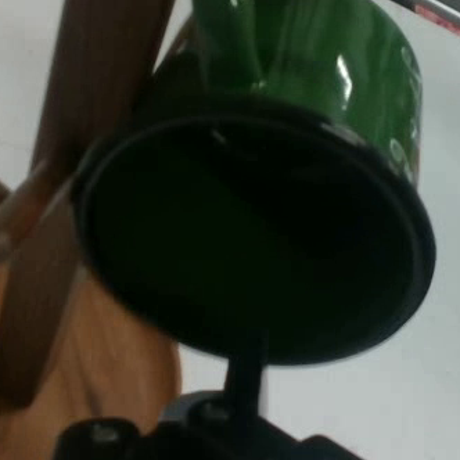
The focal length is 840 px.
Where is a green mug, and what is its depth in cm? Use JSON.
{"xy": [252, 214], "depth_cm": 24.8}
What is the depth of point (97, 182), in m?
0.205
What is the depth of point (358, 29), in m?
0.206
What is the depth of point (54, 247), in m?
0.272
